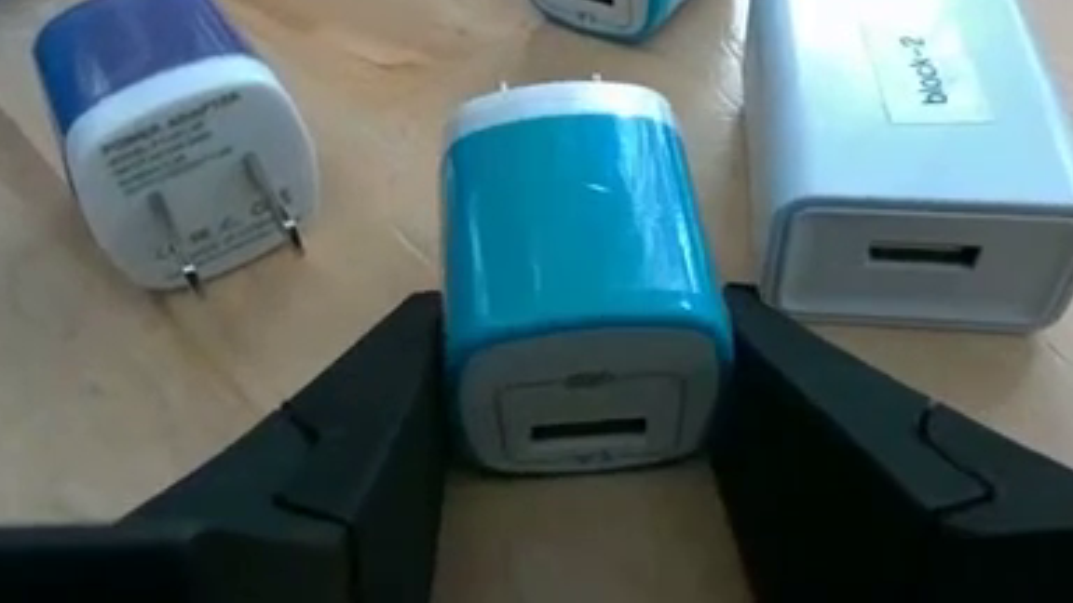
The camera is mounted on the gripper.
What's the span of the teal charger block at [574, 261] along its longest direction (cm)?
close to 4.4 centimeters

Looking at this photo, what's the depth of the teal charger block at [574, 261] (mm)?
Close to 89 millimeters.

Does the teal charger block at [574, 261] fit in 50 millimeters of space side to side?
yes

